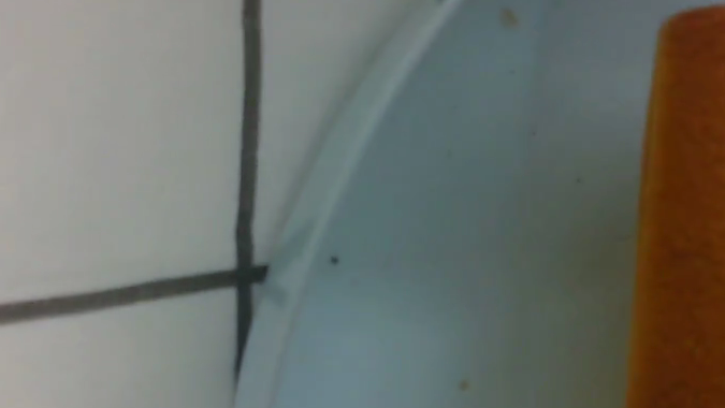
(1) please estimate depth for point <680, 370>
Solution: 0.108 metres
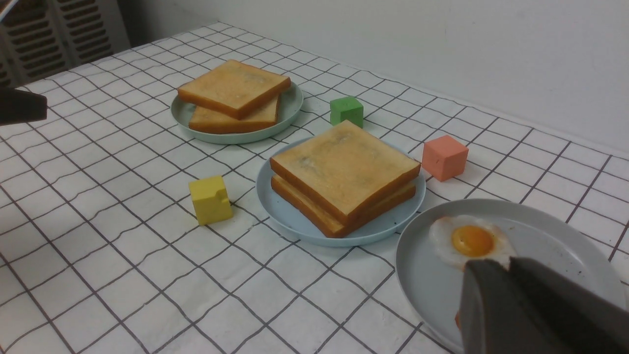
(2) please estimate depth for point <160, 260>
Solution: 0.433 metres
